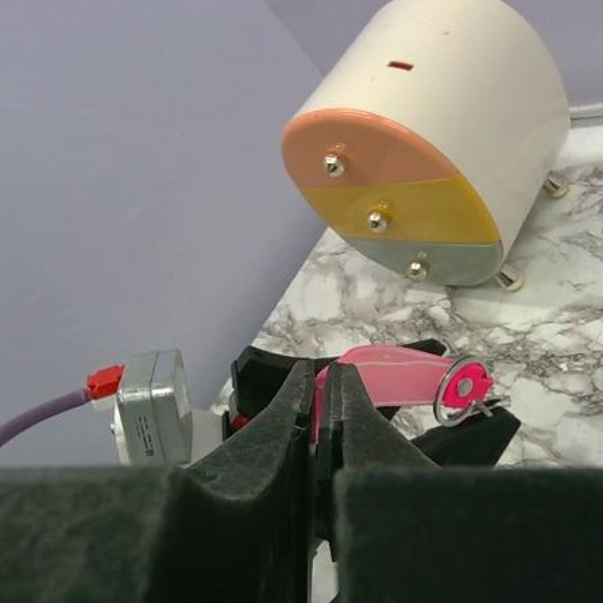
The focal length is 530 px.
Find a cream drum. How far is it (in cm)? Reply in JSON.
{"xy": [433, 143], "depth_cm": 40.4}
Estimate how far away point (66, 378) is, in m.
0.68
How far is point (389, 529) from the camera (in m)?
0.03
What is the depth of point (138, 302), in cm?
72.1
